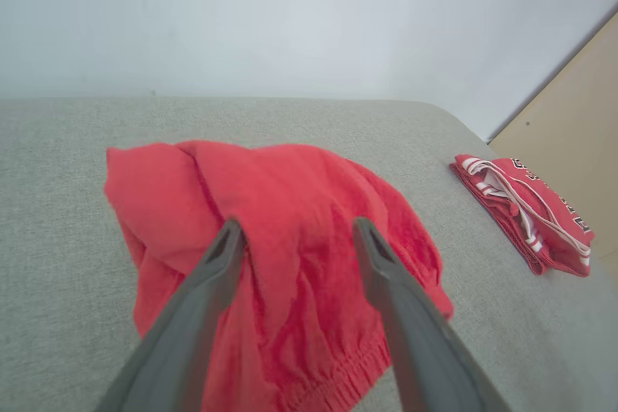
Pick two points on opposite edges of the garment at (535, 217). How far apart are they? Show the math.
Real size ~ 15.6 cm
Opposite edges: (491, 161), (582, 276)
Size in the image = sqrt((582 - 491)**2 + (276 - 161)**2) = 147 px
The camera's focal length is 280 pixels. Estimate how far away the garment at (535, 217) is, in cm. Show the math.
Depth = focal length * real size / size in the image = 280 * 15.6 / 147 = 29.7 cm
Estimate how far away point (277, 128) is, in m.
0.315
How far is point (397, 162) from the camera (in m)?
0.343
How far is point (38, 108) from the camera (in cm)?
23.3
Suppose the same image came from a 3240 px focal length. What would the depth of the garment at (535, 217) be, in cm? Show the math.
Depth = focal length * real size / size in the image = 3240 * 15.6 / 147 = 343.8 cm
